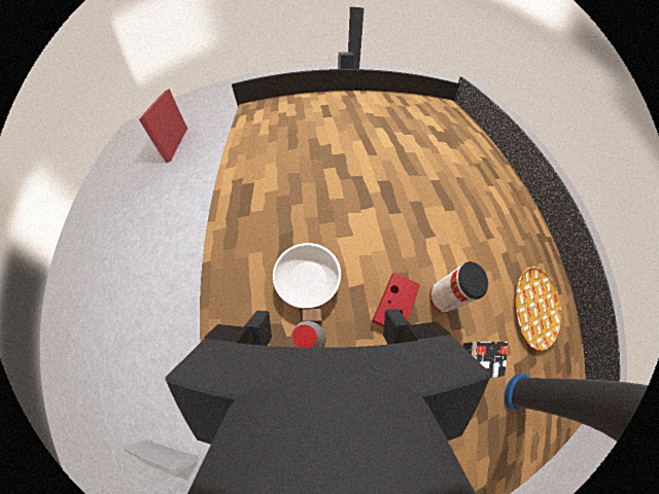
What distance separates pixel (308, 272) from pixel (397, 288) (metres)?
0.178 m
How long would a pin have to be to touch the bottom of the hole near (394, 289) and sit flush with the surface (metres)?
0.016 m
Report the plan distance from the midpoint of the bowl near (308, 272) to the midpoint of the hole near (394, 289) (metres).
0.167 m
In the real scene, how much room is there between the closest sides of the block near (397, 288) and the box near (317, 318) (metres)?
0.093 m
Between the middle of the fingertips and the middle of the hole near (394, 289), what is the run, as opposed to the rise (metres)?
0.151 m
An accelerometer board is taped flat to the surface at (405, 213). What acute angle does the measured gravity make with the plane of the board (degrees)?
90°
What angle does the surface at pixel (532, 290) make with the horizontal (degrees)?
0°
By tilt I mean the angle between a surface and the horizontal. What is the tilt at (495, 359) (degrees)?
0°
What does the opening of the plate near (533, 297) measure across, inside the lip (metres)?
0.226 m
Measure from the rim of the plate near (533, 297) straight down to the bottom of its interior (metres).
0.016 m
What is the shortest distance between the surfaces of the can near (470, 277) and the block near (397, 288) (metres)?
0.031 m
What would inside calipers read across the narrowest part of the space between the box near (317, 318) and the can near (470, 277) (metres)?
0.221 m
